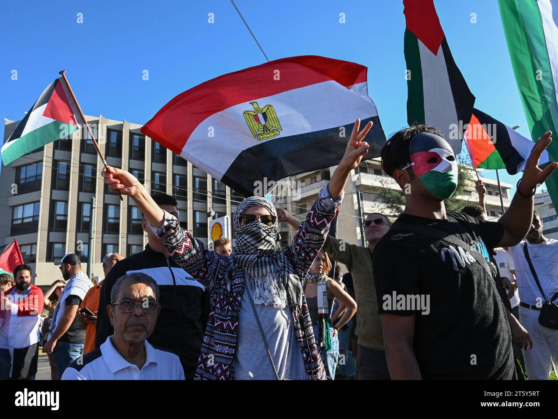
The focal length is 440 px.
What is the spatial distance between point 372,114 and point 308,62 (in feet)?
3.07

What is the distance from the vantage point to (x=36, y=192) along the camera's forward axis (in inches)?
1379

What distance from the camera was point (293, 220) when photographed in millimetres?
3334

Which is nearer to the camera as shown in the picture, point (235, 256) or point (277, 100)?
point (235, 256)

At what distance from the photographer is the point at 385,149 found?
7.90 ft

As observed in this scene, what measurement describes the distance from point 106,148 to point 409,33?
36633 mm

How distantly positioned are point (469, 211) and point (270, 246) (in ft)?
9.55

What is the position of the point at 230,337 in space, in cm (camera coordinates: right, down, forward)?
(-27, 70, 242)

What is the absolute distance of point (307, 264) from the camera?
269 centimetres

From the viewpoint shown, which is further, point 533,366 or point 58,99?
point 533,366

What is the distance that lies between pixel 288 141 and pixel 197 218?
3708cm

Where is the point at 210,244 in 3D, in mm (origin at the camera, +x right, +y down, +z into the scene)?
(-1840, 946, 11774)

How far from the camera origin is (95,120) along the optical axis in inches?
1431

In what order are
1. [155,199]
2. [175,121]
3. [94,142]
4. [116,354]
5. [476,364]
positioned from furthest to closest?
[175,121], [155,199], [94,142], [116,354], [476,364]

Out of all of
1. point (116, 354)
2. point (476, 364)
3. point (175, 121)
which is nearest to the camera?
point (476, 364)

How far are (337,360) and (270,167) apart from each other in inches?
155

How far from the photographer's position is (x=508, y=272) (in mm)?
6819

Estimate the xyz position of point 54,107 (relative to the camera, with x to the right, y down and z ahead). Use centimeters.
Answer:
(-200, -91, 393)

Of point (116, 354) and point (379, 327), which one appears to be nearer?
point (116, 354)

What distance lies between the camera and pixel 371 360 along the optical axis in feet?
12.4

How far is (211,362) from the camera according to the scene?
2395 millimetres

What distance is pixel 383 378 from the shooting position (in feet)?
12.1

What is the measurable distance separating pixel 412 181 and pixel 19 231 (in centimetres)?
3927
